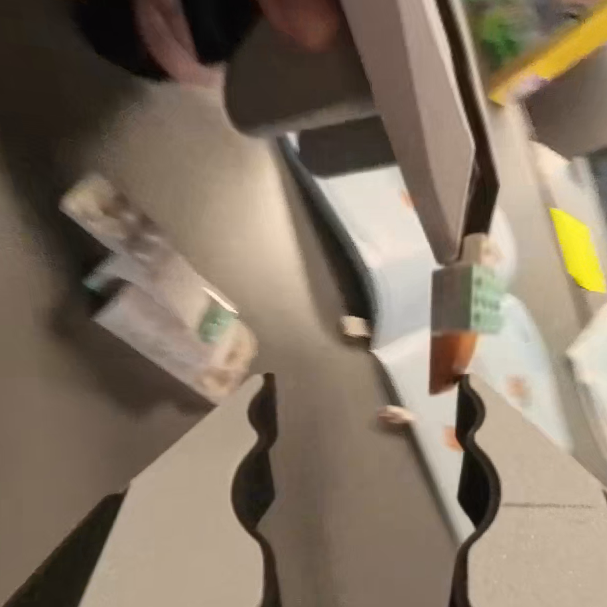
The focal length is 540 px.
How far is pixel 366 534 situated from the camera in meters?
0.213

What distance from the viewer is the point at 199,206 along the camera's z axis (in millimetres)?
229

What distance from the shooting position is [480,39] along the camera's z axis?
499 millimetres

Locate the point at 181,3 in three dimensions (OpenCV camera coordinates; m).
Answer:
(-0.030, -0.076, 0.172)

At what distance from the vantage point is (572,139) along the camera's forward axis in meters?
0.608

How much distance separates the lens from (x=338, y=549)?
0.658 ft

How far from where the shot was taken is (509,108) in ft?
1.759

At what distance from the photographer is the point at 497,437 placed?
100 mm

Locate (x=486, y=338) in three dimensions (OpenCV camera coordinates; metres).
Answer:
(0.117, 0.025, 0.333)

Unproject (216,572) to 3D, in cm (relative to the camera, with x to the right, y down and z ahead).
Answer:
(-1.3, 3.9, 7.3)

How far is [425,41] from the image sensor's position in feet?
0.423

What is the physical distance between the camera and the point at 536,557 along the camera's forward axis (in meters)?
0.070
